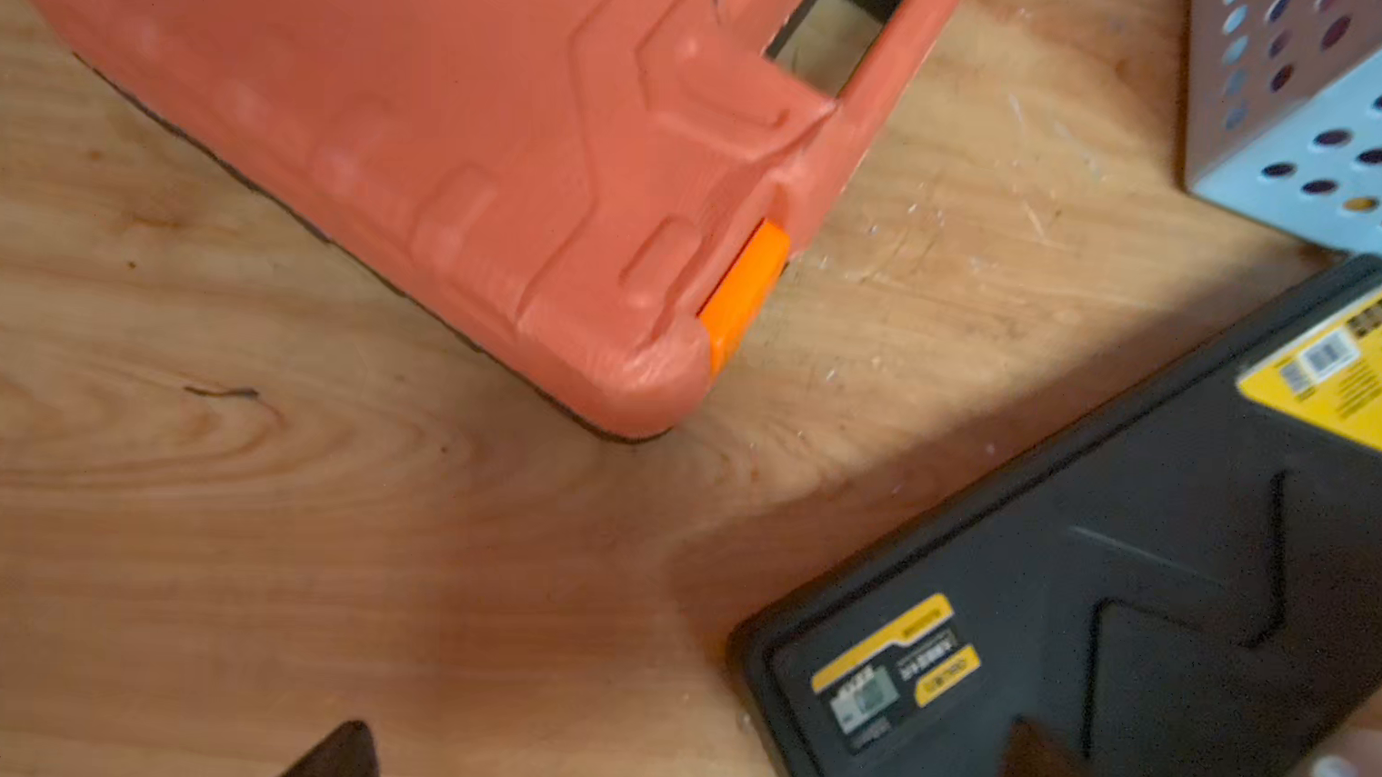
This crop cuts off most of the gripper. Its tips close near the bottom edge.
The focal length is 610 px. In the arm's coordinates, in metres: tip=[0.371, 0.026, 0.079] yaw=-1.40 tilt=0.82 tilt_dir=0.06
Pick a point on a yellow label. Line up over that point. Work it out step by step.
Yellow label: pixel (961, 662)
Spot straight below the gripper: (654, 708)
Offset right in the picture ≈ 0.071 m
Offset up in the picture ≈ 0.010 m
Picture right, in the arm's axes = (cos(yaw), sin(yaw)) = (cos(-1.40), sin(-1.40)) = (0.170, -0.985)
Picture up, in the arm's axes = (-sin(yaw), cos(yaw)) = (0.985, 0.170)
Move = offset right × picture right + offset up × picture up = 0.071 × (0.170, -0.985) + 0.010 × (0.985, 0.170) = (0.022, -0.068) m
New position = tip + move = (0.371, 0.026) + (0.022, -0.068) = (0.393, -0.042) m
Distance to move = √(0.022² + (-0.068)²) = 0.071 m
Lined up before moving (within 0.02 m)? 0.071 ≥ 0.02, so no
